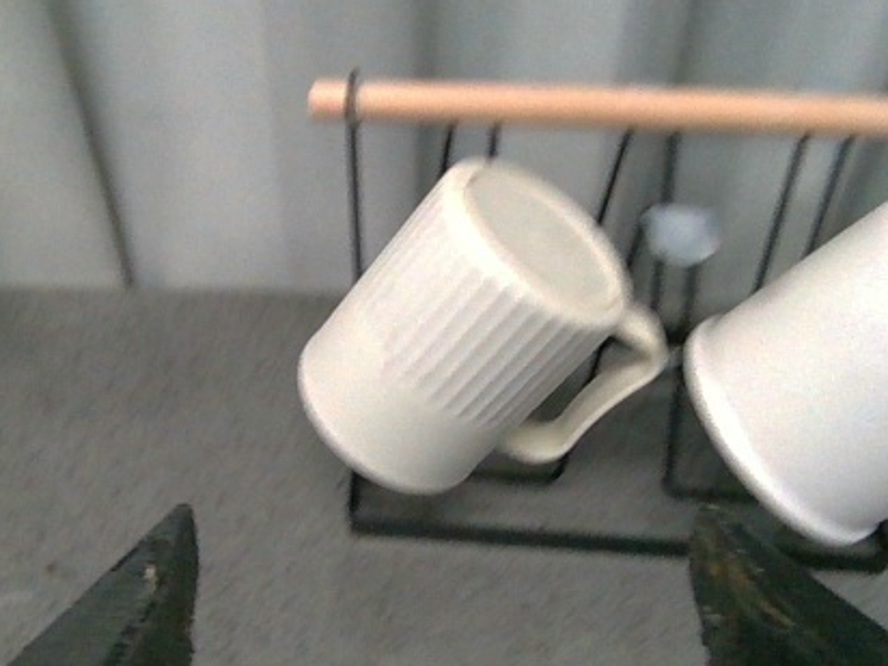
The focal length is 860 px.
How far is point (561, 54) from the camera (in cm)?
39.6
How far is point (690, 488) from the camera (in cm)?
37.1
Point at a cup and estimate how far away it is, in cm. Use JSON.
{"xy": [498, 285], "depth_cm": 25.5}
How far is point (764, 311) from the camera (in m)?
0.29
